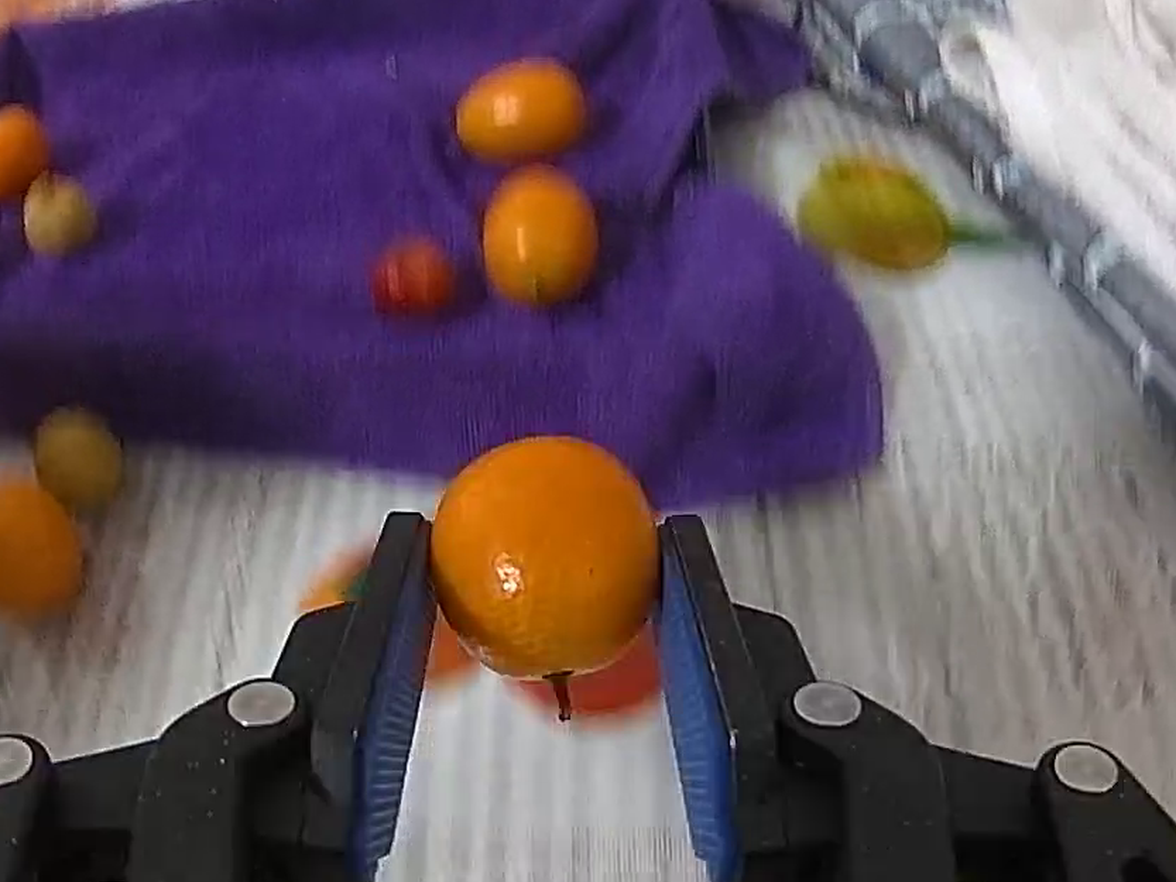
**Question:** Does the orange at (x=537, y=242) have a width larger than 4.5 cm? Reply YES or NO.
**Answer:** NO.

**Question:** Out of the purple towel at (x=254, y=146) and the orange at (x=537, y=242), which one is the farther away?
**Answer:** The purple towel.

